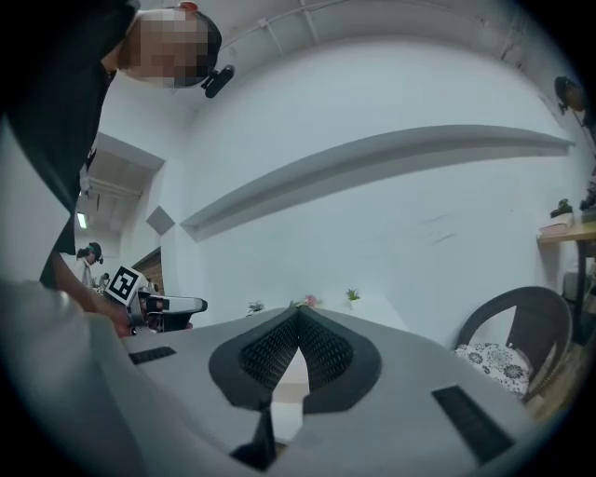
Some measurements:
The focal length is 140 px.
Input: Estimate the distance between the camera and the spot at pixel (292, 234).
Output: 77.4 cm
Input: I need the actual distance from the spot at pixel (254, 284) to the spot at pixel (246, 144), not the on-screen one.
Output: 88.8 cm
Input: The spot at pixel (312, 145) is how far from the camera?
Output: 61.3 cm
